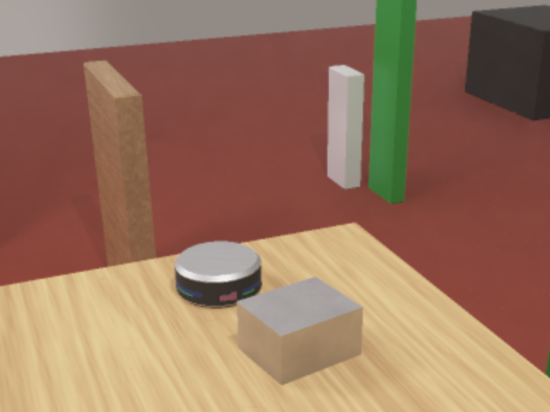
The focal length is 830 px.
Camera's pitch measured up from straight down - 68 deg
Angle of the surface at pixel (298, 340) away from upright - 0 deg
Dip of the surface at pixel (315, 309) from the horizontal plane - 0 deg
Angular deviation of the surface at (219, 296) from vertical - 0 deg
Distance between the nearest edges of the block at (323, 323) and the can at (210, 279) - 63 mm
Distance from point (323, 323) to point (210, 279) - 146 mm
